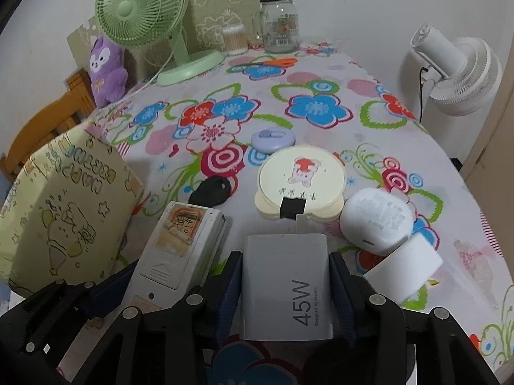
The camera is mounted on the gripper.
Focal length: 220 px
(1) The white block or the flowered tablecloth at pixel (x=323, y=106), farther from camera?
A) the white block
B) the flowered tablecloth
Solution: B
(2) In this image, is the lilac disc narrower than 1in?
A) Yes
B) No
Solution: B
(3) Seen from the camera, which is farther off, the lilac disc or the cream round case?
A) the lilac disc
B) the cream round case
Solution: A
